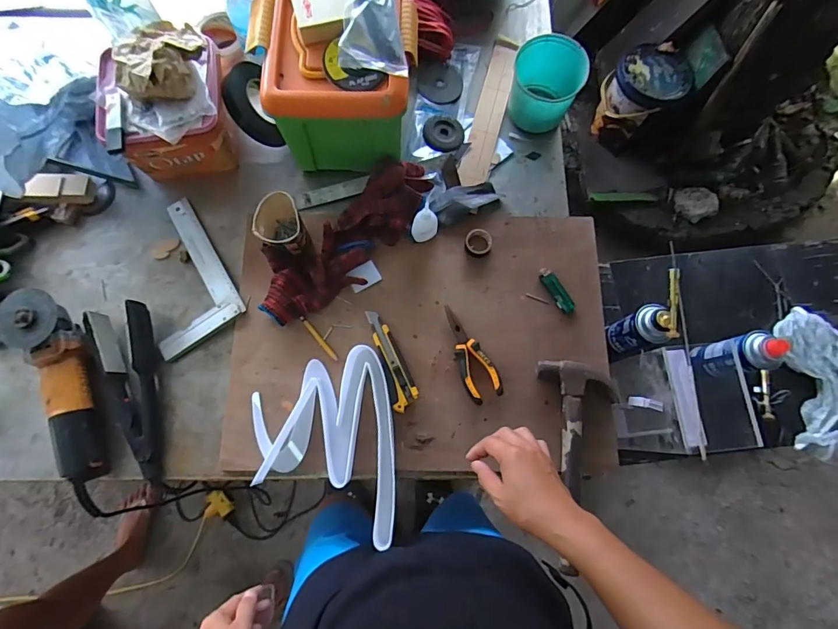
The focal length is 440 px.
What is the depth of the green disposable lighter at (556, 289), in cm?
72.6
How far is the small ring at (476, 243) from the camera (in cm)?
73.6
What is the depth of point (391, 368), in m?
0.683
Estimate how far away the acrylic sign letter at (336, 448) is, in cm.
64.9
